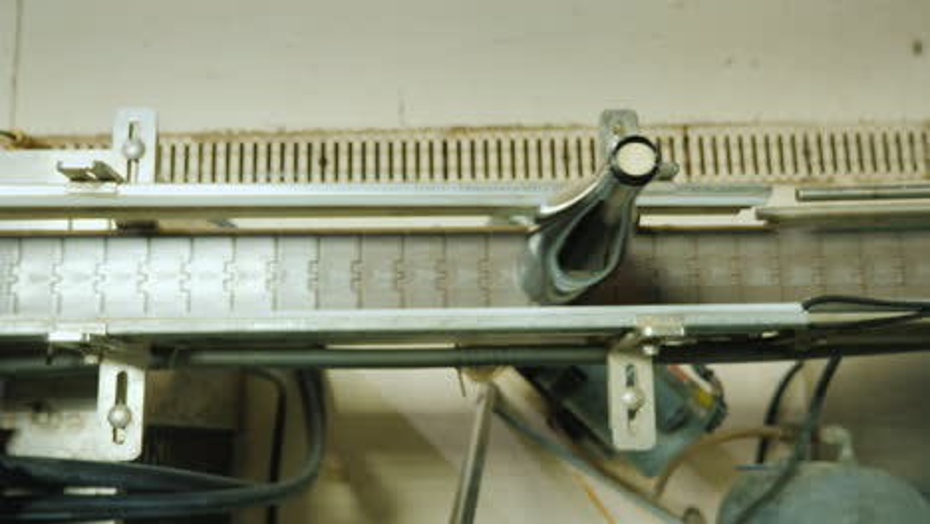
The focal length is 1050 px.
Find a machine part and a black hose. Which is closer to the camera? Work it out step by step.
Machine part: pixel (593, 411), depth ≈ 112.4 cm
Black hose: pixel (396, 356), depth ≈ 95.2 cm
Comparison: 95.2 < 112.4
Closer to the camera: black hose
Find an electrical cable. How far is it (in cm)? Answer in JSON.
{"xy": [706, 445], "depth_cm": 117.2}
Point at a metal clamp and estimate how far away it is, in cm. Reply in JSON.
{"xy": [636, 380], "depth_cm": 89.1}
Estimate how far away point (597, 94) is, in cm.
127.8
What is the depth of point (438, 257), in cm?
92.4
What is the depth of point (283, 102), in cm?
127.1
